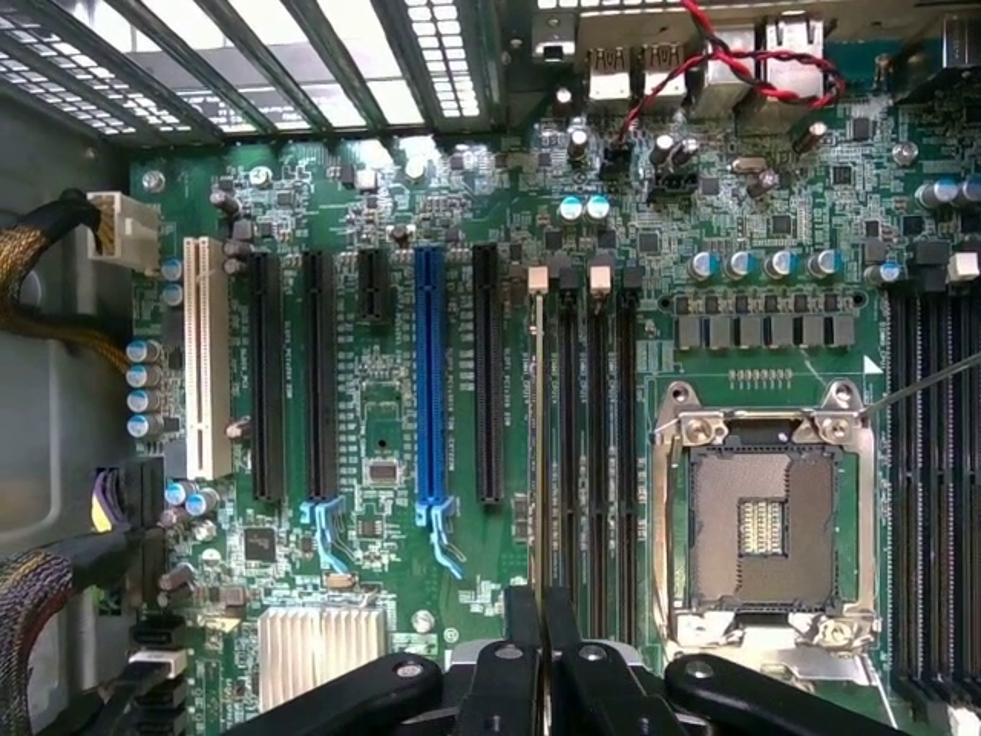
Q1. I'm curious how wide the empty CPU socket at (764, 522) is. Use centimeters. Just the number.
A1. 4.8

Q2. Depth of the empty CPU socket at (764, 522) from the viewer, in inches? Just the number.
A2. 8.3

